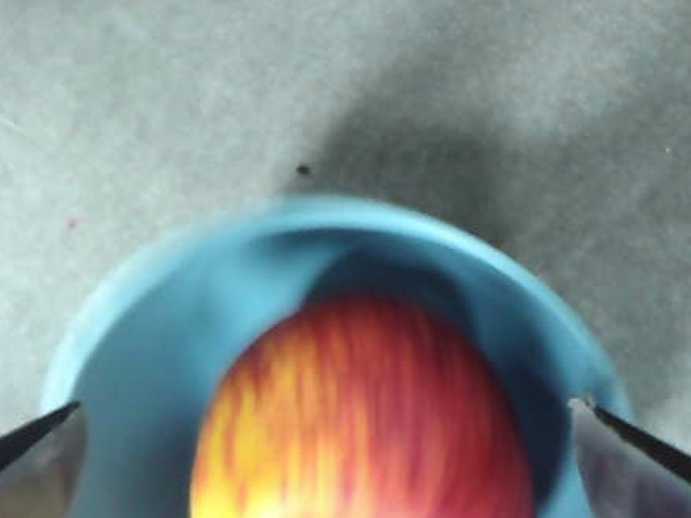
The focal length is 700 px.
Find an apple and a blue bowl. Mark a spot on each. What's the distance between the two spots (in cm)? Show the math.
Apple: at (361, 473), depth ≈ 13.3 cm
Blue bowl: at (144, 356), depth ≈ 16.8 cm
Difference in the image plane ≈ 5.4 cm
Depth difference = 16.8 − 13.3 = 3.5 cm
Total distance = √(difference in the image plane² + depth difference²) = √(5.4² + 3.5²) = 6.4 cm
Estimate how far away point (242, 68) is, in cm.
18.4
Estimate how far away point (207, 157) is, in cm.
19.1
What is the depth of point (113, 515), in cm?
16.3
